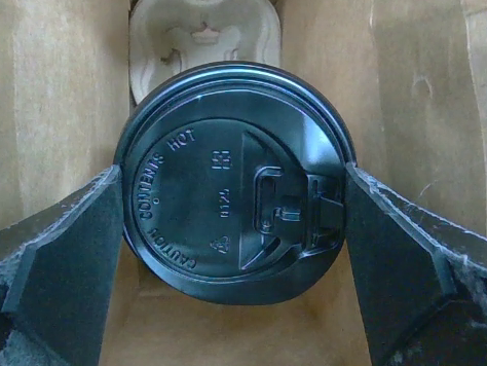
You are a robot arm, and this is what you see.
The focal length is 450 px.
Find the depth of the black lid. Answer in centimeters.
14.1 centimetres
Would you mind estimating how wide the black lid is (centimeters)?
7.1 centimetres
